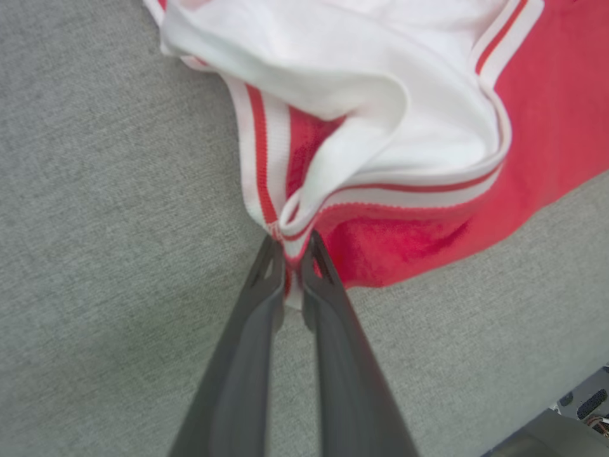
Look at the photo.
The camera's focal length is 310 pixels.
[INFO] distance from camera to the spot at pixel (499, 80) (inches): 5
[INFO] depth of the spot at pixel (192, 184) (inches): 4
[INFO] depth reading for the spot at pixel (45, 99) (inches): 4
